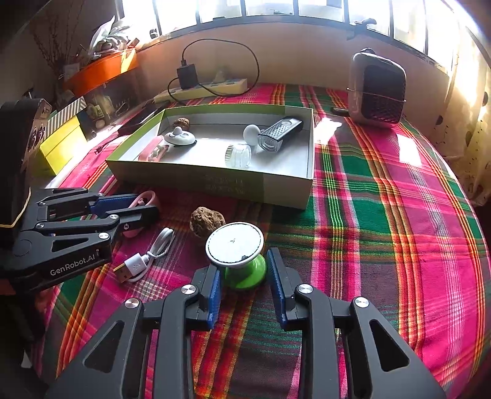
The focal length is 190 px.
> The power strip is fixed in place. Closer to the camera or farther from it: which way does the plaid cloth @ (x=389, y=230) have to go to reach it?
Farther.
> Keeping the small heater where it is, which way must the power strip be moved to reach it, right or left?
Right.
> Would you say the white lid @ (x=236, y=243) is wider than 50mm? Return a boolean.
False
